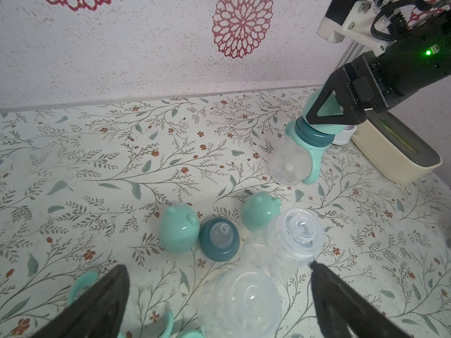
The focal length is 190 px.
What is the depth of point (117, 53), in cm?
43.1
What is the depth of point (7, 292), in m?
0.242
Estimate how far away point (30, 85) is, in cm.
41.2
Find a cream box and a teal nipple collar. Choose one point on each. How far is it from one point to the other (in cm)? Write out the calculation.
Cream box: pixel (394, 153), depth ~ 45.7 cm
Teal nipple collar: pixel (219, 237), depth ~ 29.3 cm
Offset in the image plane ~ 43.4 cm
Depth offset = 45.7 - 29.3 = 16.4 cm
Total distance = sqrt(offset in the image plane**2 + depth offset**2) = sqrt(43.4**2 + 16.4**2) = 46.4 cm
